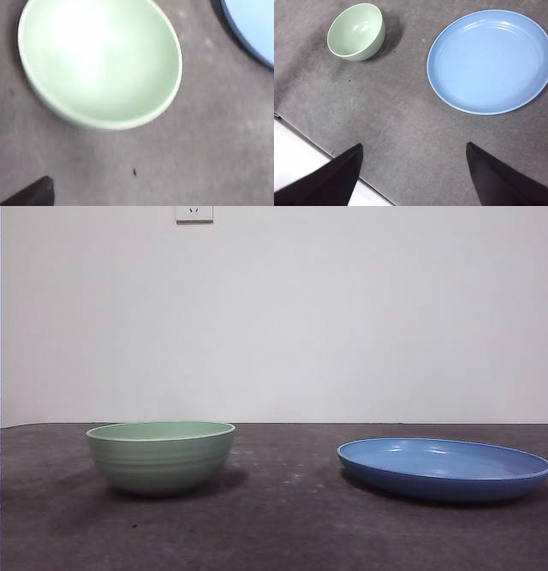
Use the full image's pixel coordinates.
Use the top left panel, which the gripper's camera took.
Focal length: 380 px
For the fingertips to be even with the green bowl @ x=101, y=48, the arm must advance 25.0 cm.
To line the gripper up with the green bowl @ x=101, y=48, it needs to move 6.7 cm left.
